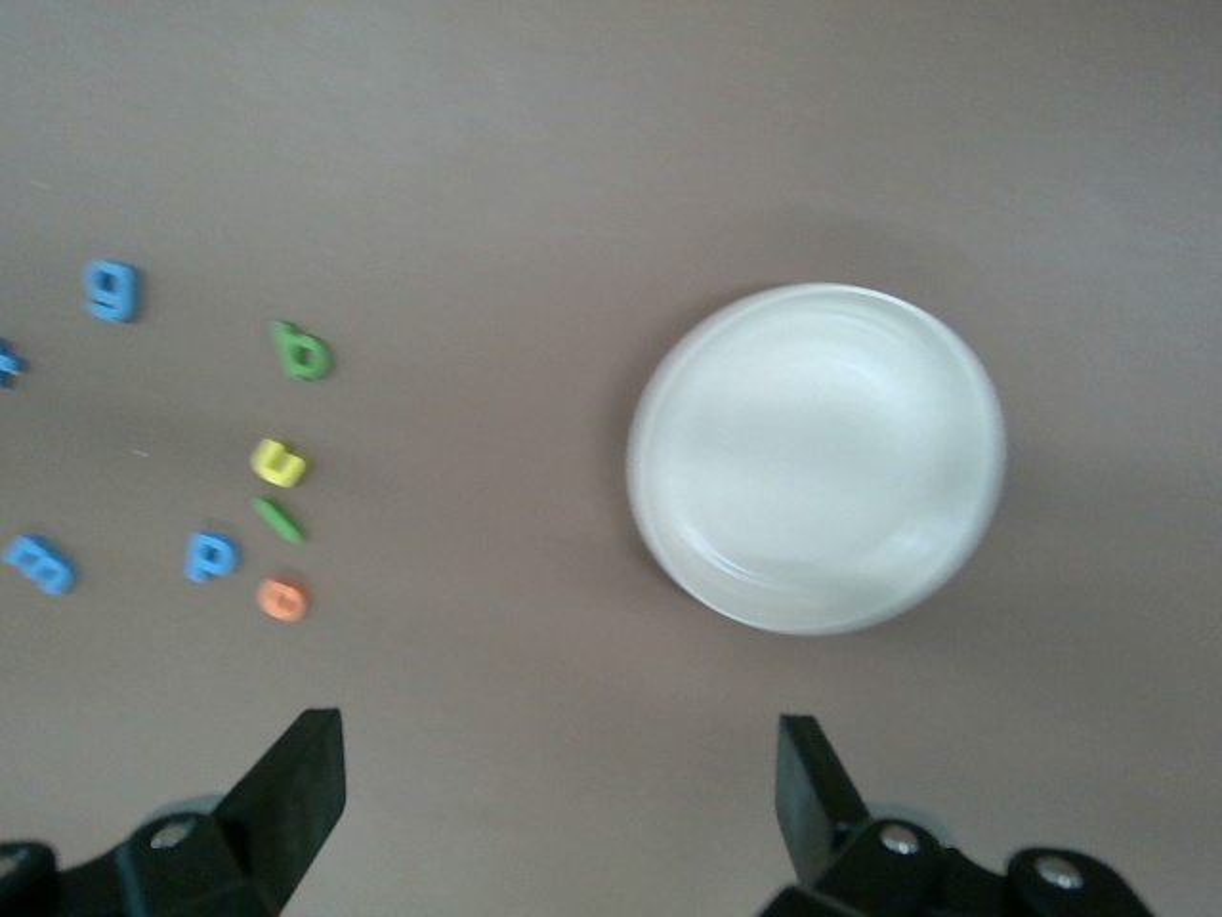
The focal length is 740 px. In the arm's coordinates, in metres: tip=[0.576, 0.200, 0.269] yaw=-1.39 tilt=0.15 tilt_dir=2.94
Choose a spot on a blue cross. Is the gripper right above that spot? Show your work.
Blue cross: at (10, 363)
Going straight down, the gripper lands at: (618, 445)
Gap right in the image ≈ -0.355 m
Gap up in the image ≈ 0.050 m
Image right, in the arm's axes = (cos(yaw), sin(yaw)) = (cos(-1.39), sin(-1.39)) = (0.180, -0.984)
Image up, in the arm's axes = (-sin(yaw), cos(yaw)) = (0.984, 0.180)
Move = gap right × image right + gap up × image up = -0.355 × (0.180, -0.984) + 0.050 × (0.984, 0.180) = (-0.015, 0.358) m
Goal = tip + move = (0.576, 0.200) + (-0.015, 0.358) = (0.561, 0.558) m
Length of the move = √((-0.015)² + 0.358²) = 0.358 m
Lined up (within 0.02 m)? 0.358 ≥ 0.02, so no
